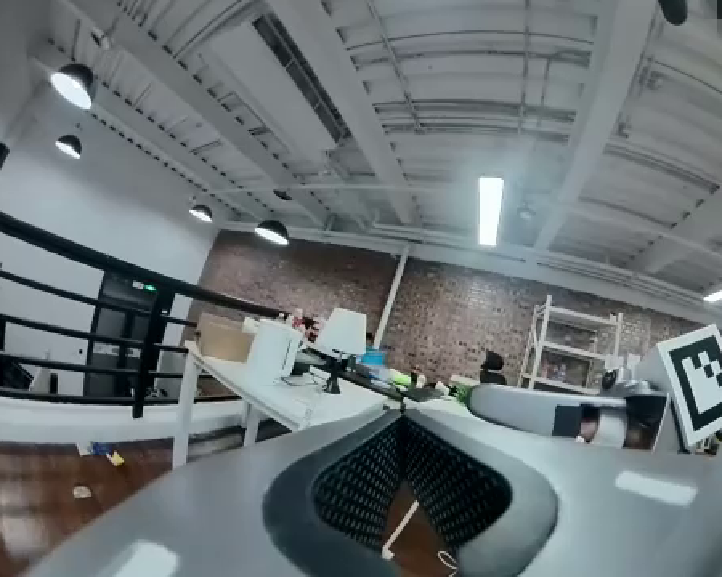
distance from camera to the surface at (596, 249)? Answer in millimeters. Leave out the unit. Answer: 2511
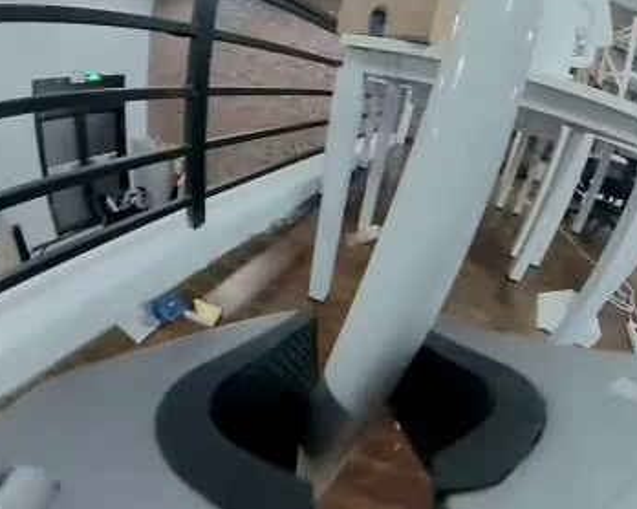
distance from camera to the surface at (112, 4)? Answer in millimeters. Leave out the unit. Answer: 3115
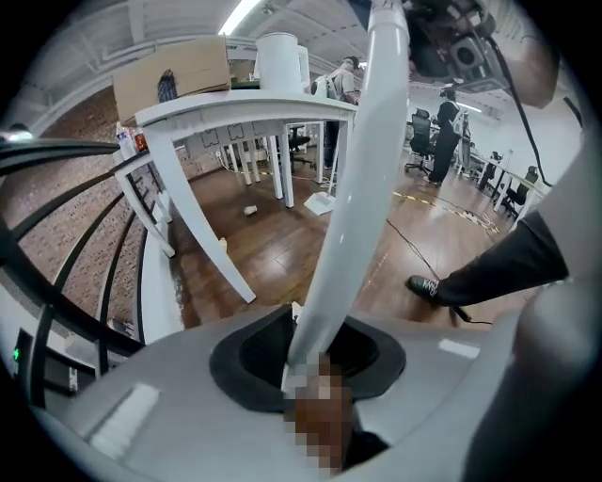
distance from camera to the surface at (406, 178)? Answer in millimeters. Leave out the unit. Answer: 1872
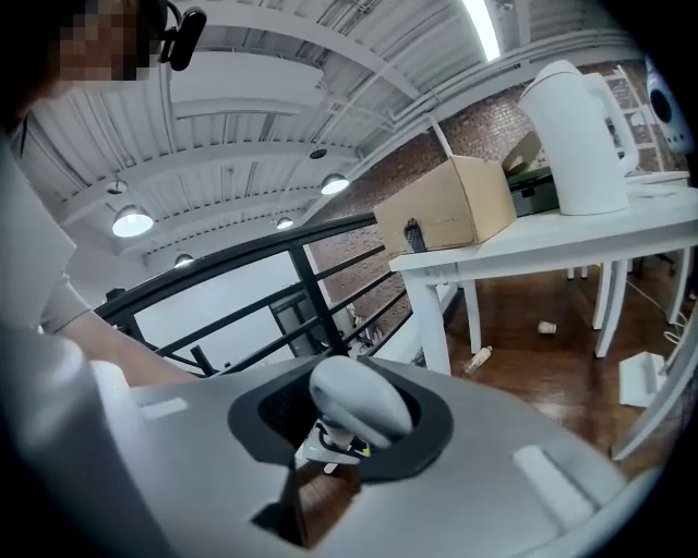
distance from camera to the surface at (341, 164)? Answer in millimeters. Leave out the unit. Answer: 3922
